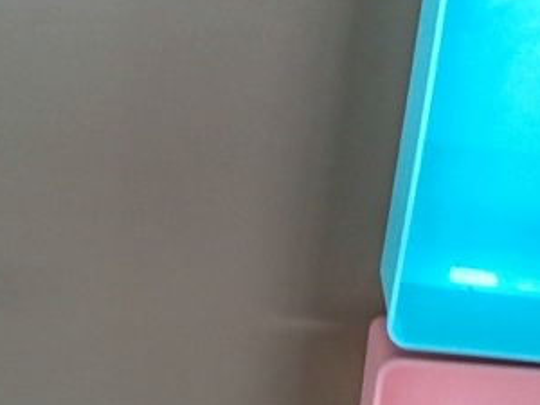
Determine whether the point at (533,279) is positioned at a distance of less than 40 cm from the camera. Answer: No.
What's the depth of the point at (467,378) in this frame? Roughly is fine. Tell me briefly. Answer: Somewhere near 56 cm.
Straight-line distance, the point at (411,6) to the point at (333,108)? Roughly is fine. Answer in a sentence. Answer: They're about 9 cm apart.
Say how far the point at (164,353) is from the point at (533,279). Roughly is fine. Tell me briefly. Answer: About 30 cm, straight-line.
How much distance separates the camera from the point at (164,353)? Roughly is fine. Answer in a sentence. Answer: I'd estimate 56 cm.
